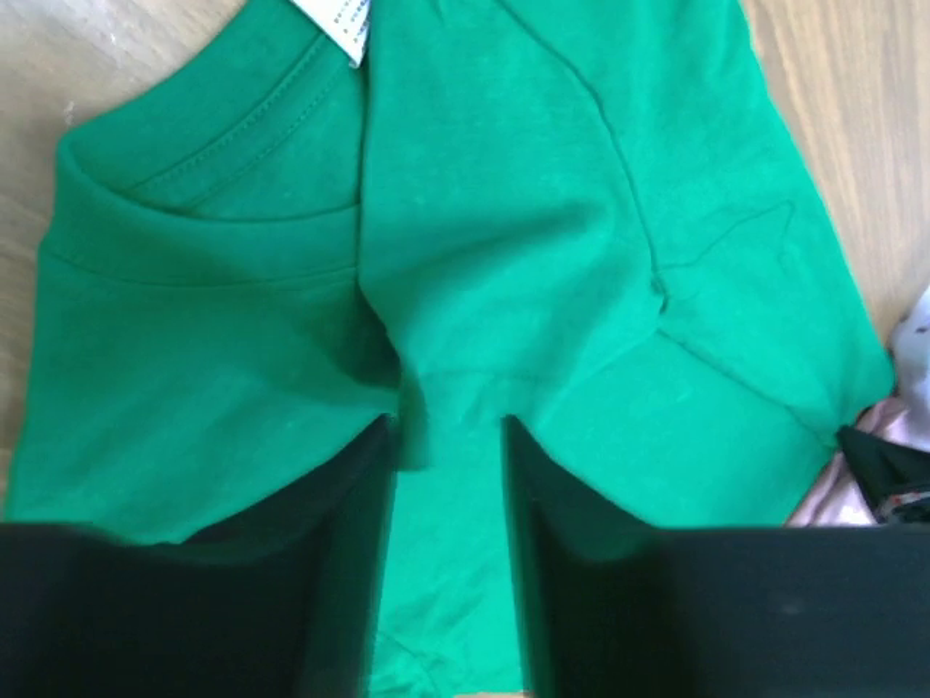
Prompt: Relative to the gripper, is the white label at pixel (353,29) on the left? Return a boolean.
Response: true

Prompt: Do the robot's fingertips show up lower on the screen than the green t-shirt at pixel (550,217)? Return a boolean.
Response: true

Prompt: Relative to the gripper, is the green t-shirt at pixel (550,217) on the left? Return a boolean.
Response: false

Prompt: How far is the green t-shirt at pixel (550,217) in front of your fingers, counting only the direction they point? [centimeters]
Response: 10.0 centimeters

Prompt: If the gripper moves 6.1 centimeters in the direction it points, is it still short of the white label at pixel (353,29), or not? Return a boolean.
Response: true

